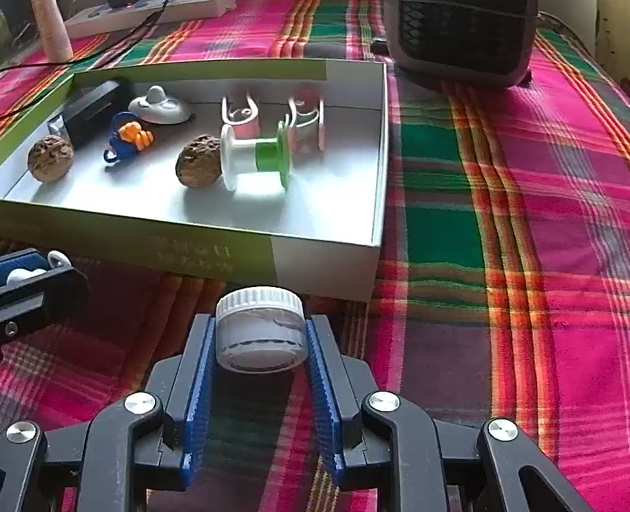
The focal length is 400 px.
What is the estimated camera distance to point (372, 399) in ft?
0.28

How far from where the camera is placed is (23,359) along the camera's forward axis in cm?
14.0

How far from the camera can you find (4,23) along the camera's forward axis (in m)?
0.39

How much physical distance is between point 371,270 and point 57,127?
220 mm

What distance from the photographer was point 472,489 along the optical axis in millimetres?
70

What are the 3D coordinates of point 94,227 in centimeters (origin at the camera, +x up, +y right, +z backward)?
(1.1, -9.4, -15.1)

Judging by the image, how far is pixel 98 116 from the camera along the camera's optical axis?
23.1 centimetres

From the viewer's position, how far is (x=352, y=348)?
148 millimetres

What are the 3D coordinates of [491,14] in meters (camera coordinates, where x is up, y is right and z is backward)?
(0.160, 0.129, -0.218)

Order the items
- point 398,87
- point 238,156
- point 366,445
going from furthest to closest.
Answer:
point 398,87, point 238,156, point 366,445

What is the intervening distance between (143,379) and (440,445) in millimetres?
113

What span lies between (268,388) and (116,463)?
8.3 centimetres

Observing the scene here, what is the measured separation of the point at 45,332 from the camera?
15.0 centimetres

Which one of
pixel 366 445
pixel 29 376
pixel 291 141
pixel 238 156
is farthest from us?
pixel 291 141

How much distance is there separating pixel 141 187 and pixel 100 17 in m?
0.39

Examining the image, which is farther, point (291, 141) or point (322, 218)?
point (291, 141)

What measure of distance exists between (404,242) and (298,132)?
0.09 metres

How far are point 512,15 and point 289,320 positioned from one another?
250 millimetres

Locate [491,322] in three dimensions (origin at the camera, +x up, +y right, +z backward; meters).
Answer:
(-0.028, 0.074, -0.152)

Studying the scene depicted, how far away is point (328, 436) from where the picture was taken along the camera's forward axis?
80 mm

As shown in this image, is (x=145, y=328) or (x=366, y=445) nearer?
(x=366, y=445)

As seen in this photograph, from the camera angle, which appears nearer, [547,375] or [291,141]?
[547,375]

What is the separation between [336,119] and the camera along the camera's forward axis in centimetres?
23.7
